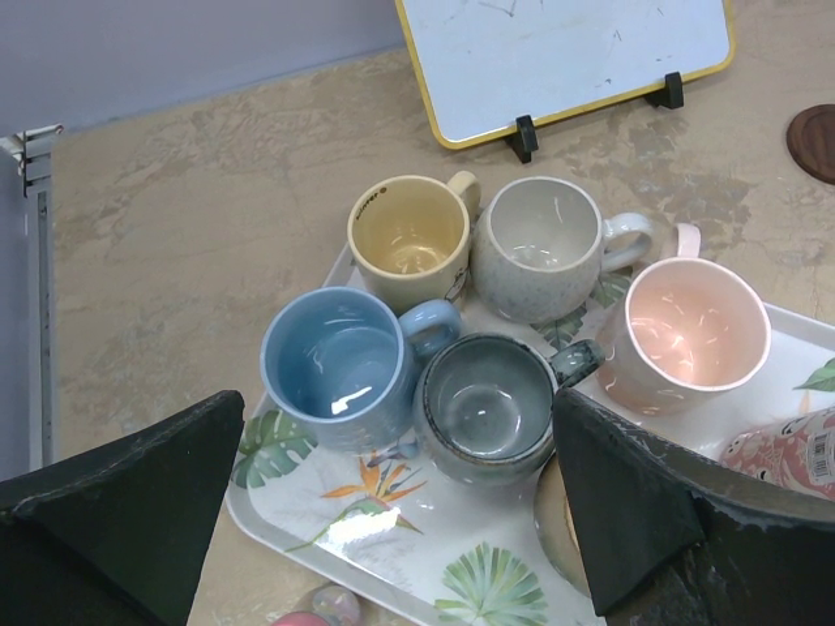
Which has fewer pixel columns between it and the image's right edge: the light blue cup @ 341,368 or the grey-blue cup @ 483,404?
the grey-blue cup
Suppose a caption reads 'the grey-blue cup @ 483,404 appears on the right side of the light blue cup @ 341,368'. Is the caption correct?
yes
Ranked by vertical place in the image, with rank 1 nearest the top edge, which of the yellow cup @ 410,222 or the light blue cup @ 341,368 has the lower-numbered rank?
the yellow cup
